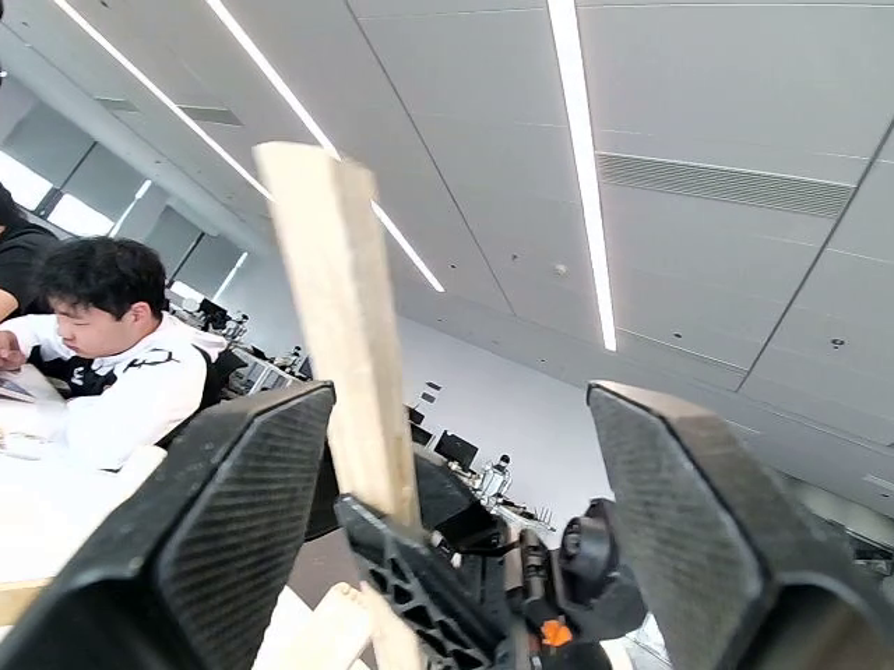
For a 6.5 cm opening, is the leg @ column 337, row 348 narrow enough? yes
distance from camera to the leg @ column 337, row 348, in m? Roughly 0.135 m from the viewpoint.
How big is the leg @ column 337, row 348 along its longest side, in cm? It comes to about 12.3 cm.
